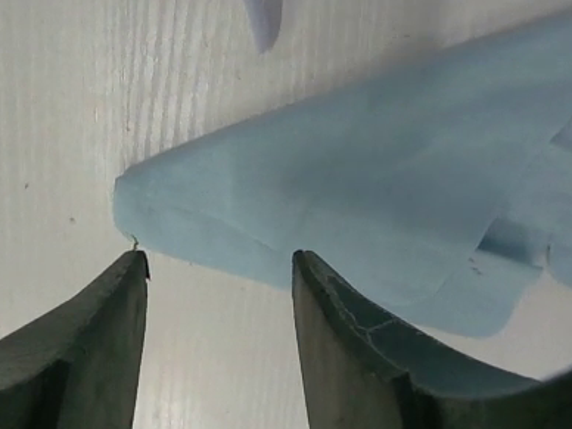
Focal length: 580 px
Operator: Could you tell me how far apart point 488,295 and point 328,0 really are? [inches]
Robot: ~4.1 in
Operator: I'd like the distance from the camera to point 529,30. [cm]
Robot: Depth: 15.7 cm.
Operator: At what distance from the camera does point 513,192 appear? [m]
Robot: Roughly 0.175 m.
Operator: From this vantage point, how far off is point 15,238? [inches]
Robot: The camera is 8.2 in from point 15,238.
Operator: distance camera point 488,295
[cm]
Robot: 18.9 cm, roughly.
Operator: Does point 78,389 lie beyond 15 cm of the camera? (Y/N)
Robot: N.
